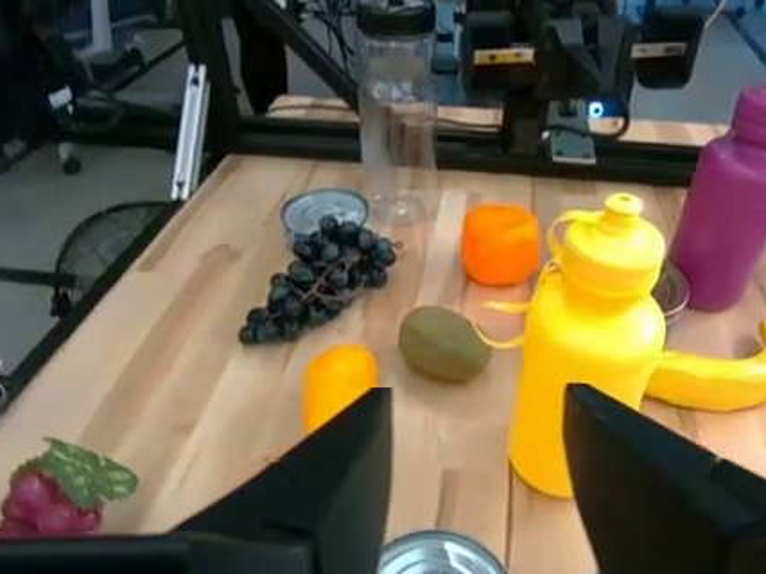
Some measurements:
Prompt: Give the along-axis distance from the fingertip plane to the yellow bottle near column 594, row 320. Measure in centimetres.
Response: 17.4cm

Prompt: What depth does the camera see the orange fruit near column 343, row 368 at, in centimetres?
Response: 38.8cm

Prompt: Sideways distance, fingertips to the green fruit near column 443, row 348, in centimetres?
Response: left: 0.5cm

Prompt: How far does the hand need to go straight ahead to be even with the green fruit near column 443, row 348, in centimetres?
Response: 28.9cm

Prompt: If the gripper were to line up with the orange fruit near column 343, row 368, would it shift left or right?
Response: left

